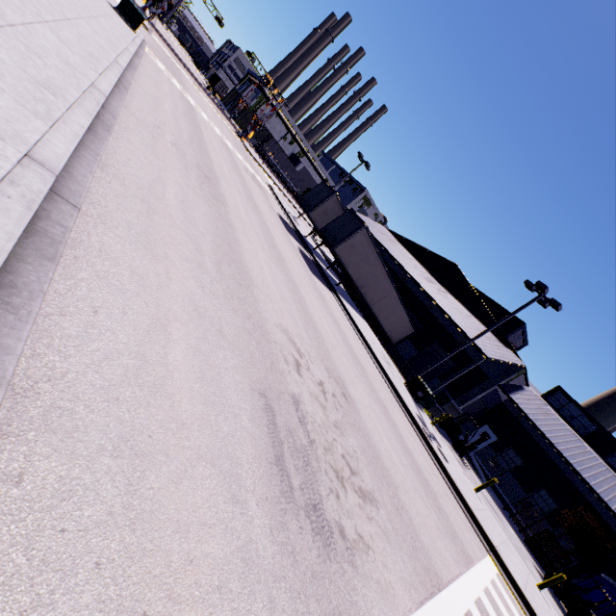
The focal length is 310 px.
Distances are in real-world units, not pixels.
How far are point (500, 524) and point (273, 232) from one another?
67.1 feet

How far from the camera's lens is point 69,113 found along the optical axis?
5.18m

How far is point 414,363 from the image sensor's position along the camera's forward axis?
100ft

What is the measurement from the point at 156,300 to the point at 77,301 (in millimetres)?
1165

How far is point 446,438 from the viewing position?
2123 centimetres

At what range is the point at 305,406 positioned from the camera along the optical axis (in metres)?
6.22

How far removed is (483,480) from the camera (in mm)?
23578

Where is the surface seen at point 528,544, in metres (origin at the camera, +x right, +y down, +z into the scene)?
(14.62, 15.64, 20.39)

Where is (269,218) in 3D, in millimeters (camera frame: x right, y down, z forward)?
(-2409, -5561, 19031)

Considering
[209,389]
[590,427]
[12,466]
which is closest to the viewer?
[12,466]

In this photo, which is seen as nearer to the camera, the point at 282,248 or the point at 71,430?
the point at 71,430

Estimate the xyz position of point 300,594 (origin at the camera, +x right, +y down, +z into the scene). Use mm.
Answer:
(-76, 3005, 3232)

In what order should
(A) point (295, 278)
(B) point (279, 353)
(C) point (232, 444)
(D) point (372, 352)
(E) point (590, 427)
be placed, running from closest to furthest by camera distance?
(C) point (232, 444) < (B) point (279, 353) < (A) point (295, 278) < (D) point (372, 352) < (E) point (590, 427)

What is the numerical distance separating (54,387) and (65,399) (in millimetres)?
137

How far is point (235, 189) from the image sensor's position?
15.6 meters

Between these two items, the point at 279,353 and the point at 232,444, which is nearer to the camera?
the point at 232,444

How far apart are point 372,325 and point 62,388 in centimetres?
3093

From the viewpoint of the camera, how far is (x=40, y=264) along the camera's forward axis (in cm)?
308

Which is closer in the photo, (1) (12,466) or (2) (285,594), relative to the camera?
(1) (12,466)

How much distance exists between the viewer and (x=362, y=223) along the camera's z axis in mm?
20891

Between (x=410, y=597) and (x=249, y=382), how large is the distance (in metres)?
4.30

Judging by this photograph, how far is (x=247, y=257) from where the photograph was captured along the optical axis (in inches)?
379

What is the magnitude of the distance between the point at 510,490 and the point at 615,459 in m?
9.16
